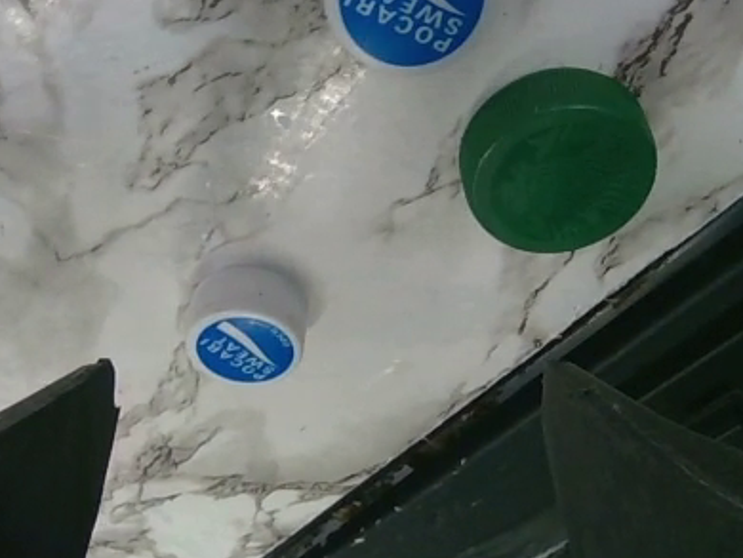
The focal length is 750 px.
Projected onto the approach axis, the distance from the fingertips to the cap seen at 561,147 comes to 1.4in.
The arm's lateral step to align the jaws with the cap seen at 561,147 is 1.8in right.
